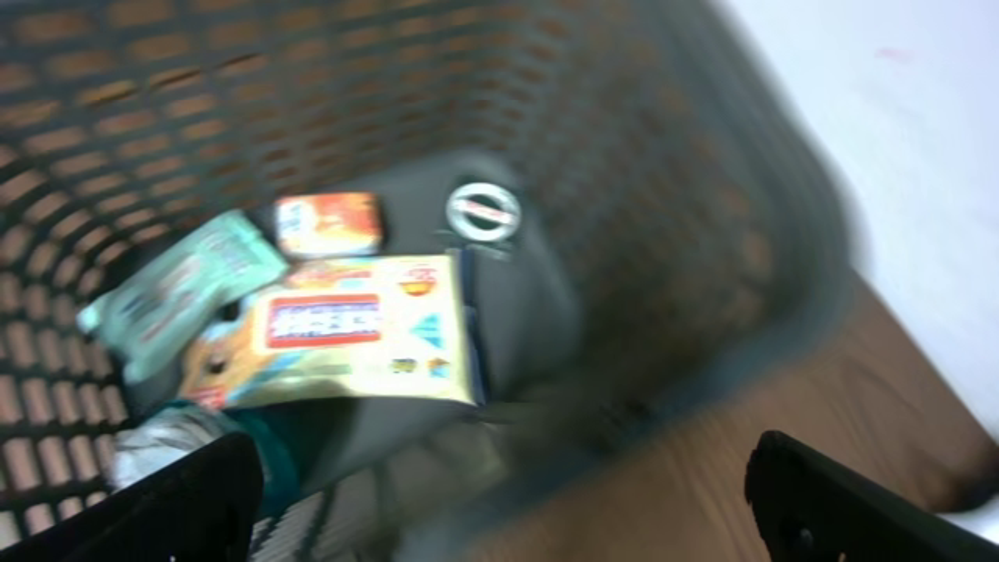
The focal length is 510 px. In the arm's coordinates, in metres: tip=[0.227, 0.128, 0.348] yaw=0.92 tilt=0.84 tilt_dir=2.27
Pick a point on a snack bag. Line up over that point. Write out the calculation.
Snack bag: pixel (348, 333)
Where the gripper would land: (398, 466)
Error right in the image: about -0.046 m
Error up in the image: about 0.092 m
Image right, in the arm's axes = (cos(yaw), sin(yaw)) = (cos(0.92), sin(0.92)) = (0.606, 0.796)
Image up, in the arm's axes = (-sin(yaw), cos(yaw)) = (-0.796, 0.606)
Move = error right * image right + error up * image up = -0.046 * (0.606, 0.796) + 0.092 * (-0.796, 0.606) = (-0.101, 0.019) m
Goal = tip + move = (0.227, 0.128) + (-0.101, 0.019) = (0.126, 0.147) m
Distance to move = sqrt((-0.101)^2 + 0.019^2) = 0.103 m
Lined up already (within 0.02 m)? 0.103 >= 0.02, so no
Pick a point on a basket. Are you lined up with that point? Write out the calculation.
Basket: pixel (192, 108)
Where the gripper would land: (398, 466)
Error right in the image: about -0.147 m
Error up in the image: about 0.200 m
Image right, in the arm's axes = (cos(yaw), sin(yaw)) = (cos(0.92), sin(0.92)) = (0.606, 0.796)
Image up, in the arm's axes = (-sin(yaw), cos(yaw)) = (-0.796, 0.606)
Move = error right * image right + error up * image up = -0.147 * (0.606, 0.796) + 0.200 * (-0.796, 0.606) = (-0.248, 0.004) m
Goal = tip + move = (0.227, 0.128) + (-0.248, 0.004) = (-0.021, 0.132) m
Distance to move = sqrt((-0.248)^2 + 0.004^2) = 0.248 m
Lined up (within 0.02 m)? 0.248 >= 0.02, so no
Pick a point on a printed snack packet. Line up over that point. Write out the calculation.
Printed snack packet: pixel (223, 263)
Where the gripper would land: (398, 466)
Error right in the image: about -0.139 m
Error up in the image: about 0.136 m
Image right, in the arm's axes = (cos(yaw), sin(yaw)) = (cos(0.92), sin(0.92)) = (0.606, 0.796)
Image up, in the arm's axes = (-sin(yaw), cos(yaw)) = (-0.796, 0.606)
Move = error right * image right + error up * image up = -0.139 * (0.606, 0.796) + 0.136 * (-0.796, 0.606) = (-0.192, -0.028) m
Goal = tip + move = (0.227, 0.128) + (-0.192, -0.028) = (0.035, 0.100) m
Distance to move = sqrt((-0.192)^2 + (-0.028)^2) = 0.194 m
Lined up already (within 0.02 m)? 0.194 >= 0.02, so no
